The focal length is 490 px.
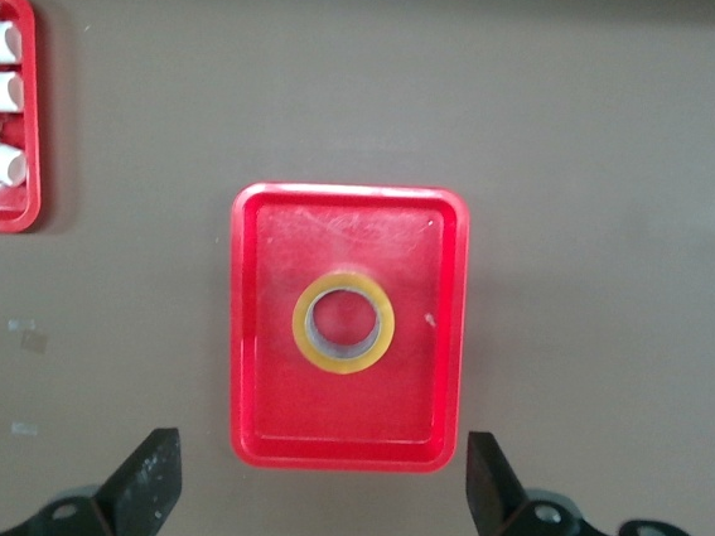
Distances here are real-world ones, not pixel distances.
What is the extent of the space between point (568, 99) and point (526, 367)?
1.047 ft

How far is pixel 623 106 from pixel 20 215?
0.70m

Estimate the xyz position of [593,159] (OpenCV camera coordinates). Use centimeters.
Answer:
(27.4, -12.6, 56.2)

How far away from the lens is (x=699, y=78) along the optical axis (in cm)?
55.1

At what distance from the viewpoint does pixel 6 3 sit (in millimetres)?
523

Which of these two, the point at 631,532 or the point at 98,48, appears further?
the point at 98,48

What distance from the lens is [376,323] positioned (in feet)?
1.84

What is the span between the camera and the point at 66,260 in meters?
0.58

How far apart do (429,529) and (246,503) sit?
23.2 cm

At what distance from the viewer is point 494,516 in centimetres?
11.9

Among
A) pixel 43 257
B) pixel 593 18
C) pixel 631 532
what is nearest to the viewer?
pixel 631 532

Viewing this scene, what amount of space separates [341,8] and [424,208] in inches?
9.67

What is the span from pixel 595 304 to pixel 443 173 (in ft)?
0.79

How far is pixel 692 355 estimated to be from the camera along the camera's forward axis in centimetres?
58.5

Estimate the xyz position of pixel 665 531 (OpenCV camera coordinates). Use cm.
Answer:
(6.1, 5.3, 9.6)

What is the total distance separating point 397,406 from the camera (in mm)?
594

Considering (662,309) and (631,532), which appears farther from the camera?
(662,309)

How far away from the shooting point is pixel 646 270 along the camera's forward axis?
22.62 inches

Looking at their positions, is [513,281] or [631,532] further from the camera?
[513,281]

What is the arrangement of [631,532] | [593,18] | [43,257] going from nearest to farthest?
[631,532] < [593,18] < [43,257]

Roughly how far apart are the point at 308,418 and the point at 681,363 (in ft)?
1.51

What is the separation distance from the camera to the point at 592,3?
0.54 m

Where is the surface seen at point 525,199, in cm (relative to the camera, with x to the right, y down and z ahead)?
(19.6, -8.0, 56.8)
